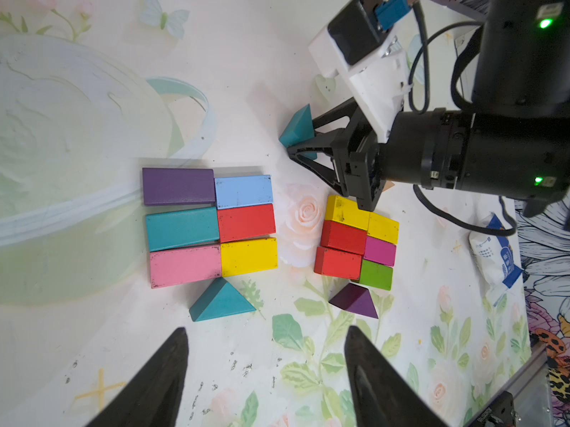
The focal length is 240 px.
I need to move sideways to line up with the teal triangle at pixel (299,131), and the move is three centimetres to the right.
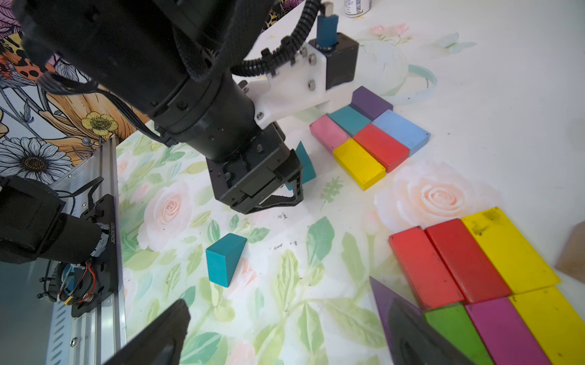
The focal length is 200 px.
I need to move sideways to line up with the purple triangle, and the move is eight centimetres to the right.
